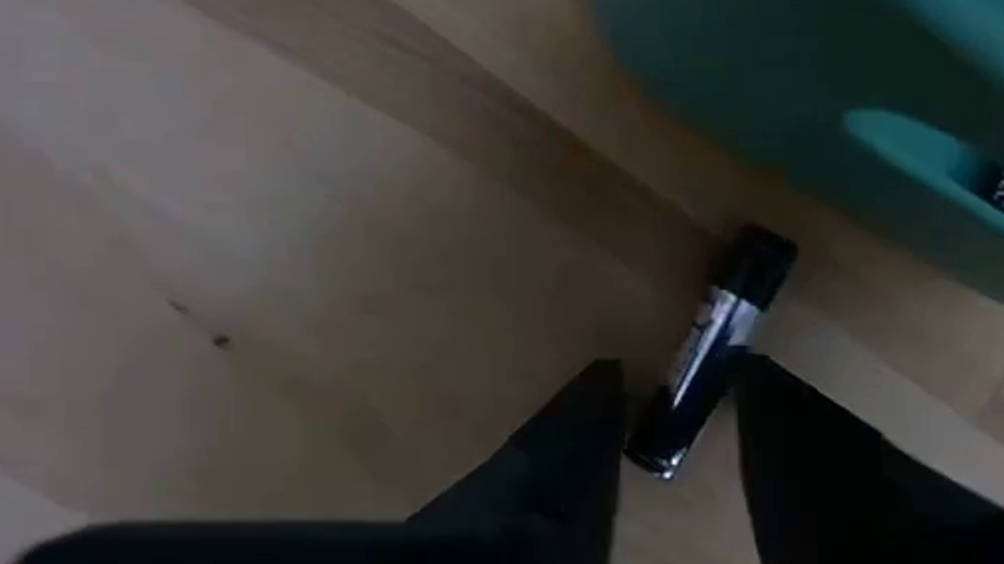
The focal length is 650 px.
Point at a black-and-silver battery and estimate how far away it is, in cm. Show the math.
Location: (756, 263)
Edges: (648, 469), (771, 233)
Size in pixels = √((771 − 648)² + (469 − 233)²) = 266 px
Physical size ≈ 4.2 cm
Distance from the camera = focal length × physical size / size in pixels = 650 × 4.2 / 266 = 10.3 cm
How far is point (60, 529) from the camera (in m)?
0.093
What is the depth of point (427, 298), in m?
0.099
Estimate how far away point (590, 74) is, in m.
0.100
